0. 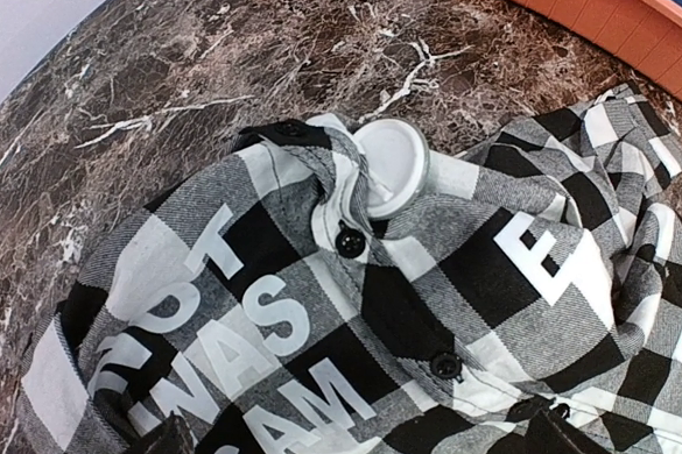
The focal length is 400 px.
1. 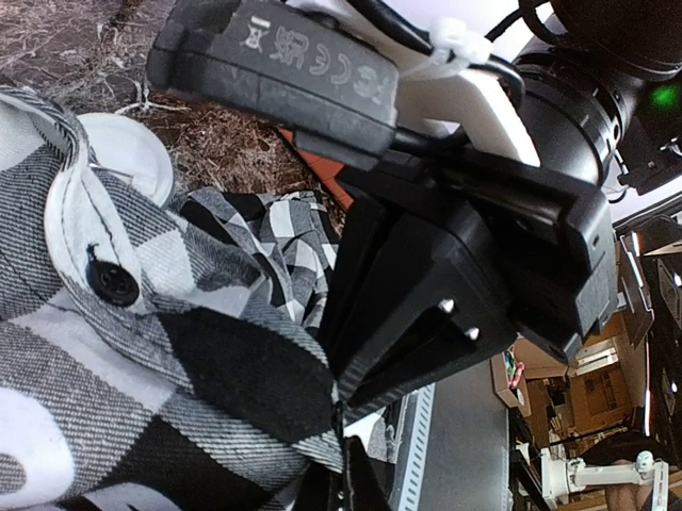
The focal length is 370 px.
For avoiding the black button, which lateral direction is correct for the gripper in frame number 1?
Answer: Right.
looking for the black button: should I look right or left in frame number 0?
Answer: Right.
